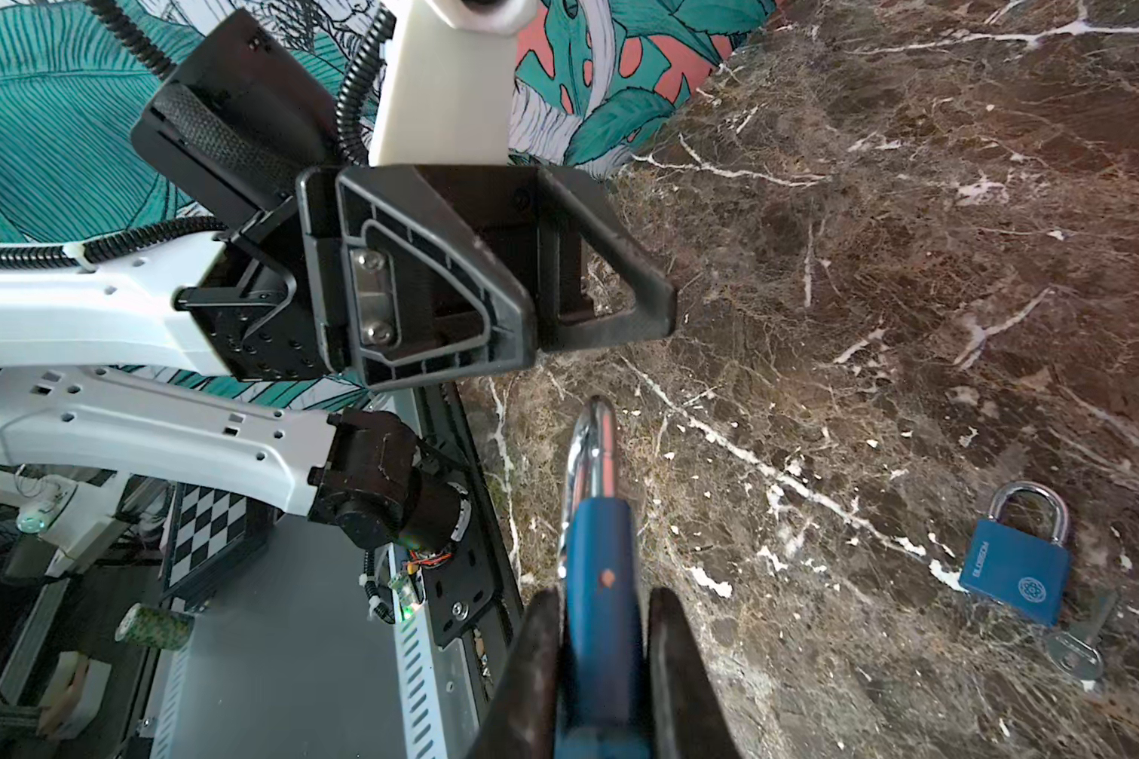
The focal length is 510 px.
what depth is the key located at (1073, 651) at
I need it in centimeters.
23.1 centimeters
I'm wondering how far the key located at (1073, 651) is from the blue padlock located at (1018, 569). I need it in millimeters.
35 millimeters
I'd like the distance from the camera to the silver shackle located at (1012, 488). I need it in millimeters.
268 millimeters
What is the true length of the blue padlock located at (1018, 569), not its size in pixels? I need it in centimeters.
6.0 centimeters
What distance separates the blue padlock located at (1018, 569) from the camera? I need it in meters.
0.246 meters
